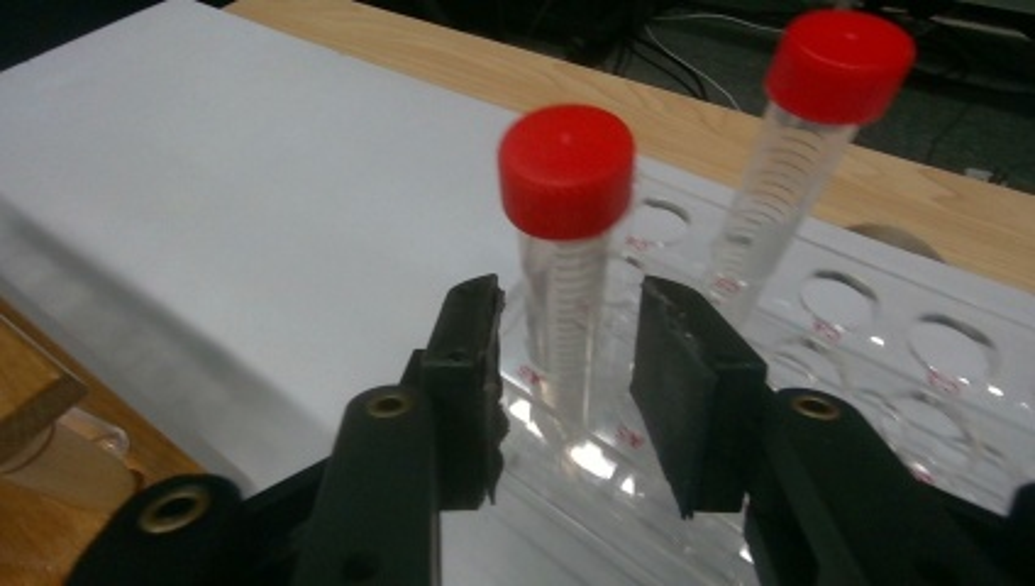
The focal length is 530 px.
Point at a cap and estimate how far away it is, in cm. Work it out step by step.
Location: (565, 147)
Endpoints: (499, 172), (631, 172)
Apparent size = 631 - 499 = 132 px
Real size ≈ 1.9 cm
Distance from the camera = focal length * real size / apparent size = 530 * 1.9 / 132 = 7.6 cm
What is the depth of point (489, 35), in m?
1.446
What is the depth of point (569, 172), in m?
0.074
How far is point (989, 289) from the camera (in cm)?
21.4
